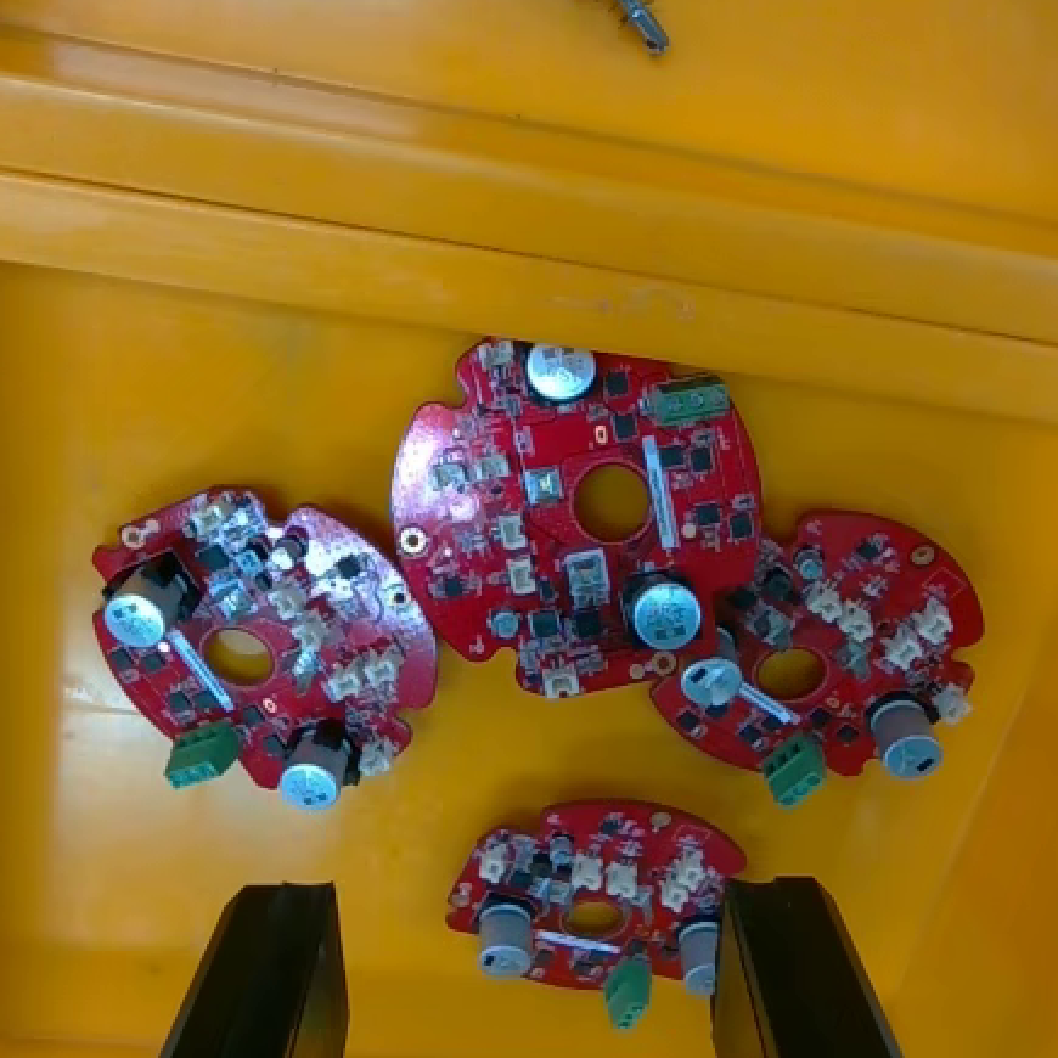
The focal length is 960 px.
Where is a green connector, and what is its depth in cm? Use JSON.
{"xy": [801, 767], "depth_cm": 27.3}
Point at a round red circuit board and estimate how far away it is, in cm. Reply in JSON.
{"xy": [869, 611], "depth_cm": 25.5}
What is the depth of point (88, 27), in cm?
20.5
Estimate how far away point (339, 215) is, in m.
0.160
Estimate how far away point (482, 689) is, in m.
0.272
